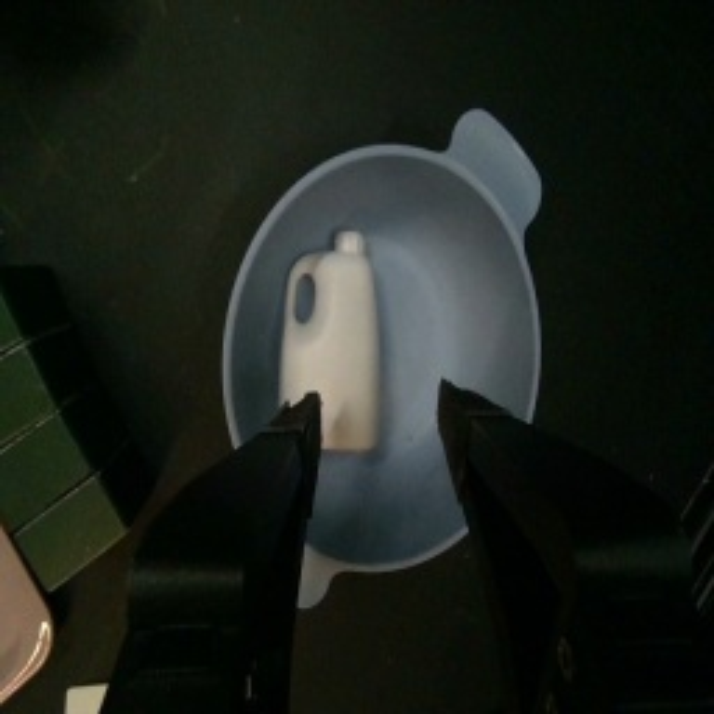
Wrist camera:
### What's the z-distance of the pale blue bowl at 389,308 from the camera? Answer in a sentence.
In this image, the depth of the pale blue bowl at 389,308 is roughly 8.1 inches.

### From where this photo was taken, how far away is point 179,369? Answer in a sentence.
Point 179,369 lies at roughly 8.1 inches from the camera.

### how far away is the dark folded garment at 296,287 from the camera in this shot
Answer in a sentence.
I don't see the dark folded garment anywhere in the frame.

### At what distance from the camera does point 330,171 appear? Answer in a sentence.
The depth of point 330,171 is 6.0 inches.

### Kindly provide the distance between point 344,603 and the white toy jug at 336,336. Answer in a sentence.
The distance of point 344,603 from the white toy jug at 336,336 is about 4.6 inches.

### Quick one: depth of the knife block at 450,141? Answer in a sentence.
I can't spot any knife block.

